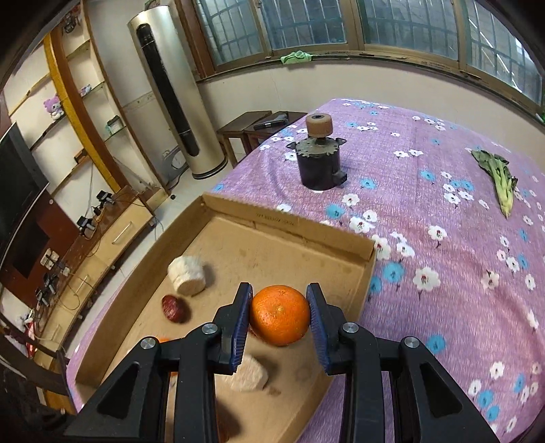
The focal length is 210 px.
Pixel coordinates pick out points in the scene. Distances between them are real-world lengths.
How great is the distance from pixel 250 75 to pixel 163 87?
0.682 meters

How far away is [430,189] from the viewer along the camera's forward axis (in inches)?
8.93

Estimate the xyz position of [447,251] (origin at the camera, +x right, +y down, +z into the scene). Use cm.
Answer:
(17.3, 1.7, 16.3)

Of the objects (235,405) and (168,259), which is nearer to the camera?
(235,405)

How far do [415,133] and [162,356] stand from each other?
0.496 m

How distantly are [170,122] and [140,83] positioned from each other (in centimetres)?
53.2

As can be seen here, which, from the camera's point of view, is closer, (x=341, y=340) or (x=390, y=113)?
(x=341, y=340)

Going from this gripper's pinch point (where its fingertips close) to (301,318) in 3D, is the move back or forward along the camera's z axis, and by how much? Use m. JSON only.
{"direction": "back", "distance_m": 0.026}

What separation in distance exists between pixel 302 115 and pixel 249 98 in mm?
504

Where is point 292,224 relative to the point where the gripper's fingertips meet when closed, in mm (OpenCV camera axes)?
(13, -47, 68)

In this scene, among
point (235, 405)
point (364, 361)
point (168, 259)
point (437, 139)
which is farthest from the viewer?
point (437, 139)

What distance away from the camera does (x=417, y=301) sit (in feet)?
0.502

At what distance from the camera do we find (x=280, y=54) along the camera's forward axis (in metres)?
1.055

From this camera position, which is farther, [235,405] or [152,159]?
[152,159]

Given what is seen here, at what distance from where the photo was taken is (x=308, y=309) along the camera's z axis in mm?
108

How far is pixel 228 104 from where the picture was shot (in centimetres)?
152.2

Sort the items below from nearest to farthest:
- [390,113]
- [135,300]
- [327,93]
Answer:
[135,300], [390,113], [327,93]

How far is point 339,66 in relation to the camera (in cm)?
85.8

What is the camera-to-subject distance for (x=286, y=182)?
11.19 inches

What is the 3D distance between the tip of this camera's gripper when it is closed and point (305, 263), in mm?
75

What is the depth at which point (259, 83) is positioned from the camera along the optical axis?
4.004 ft

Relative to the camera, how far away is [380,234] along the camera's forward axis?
190 millimetres

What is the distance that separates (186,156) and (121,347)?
188.1cm

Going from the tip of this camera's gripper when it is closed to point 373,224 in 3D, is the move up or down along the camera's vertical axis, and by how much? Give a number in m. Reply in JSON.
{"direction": "up", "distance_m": 0.048}

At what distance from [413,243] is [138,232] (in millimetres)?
1751

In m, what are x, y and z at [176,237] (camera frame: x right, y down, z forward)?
(-0.117, 0.002, 0.224)

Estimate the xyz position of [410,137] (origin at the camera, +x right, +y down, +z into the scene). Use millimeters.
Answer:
(263, -193, 322)
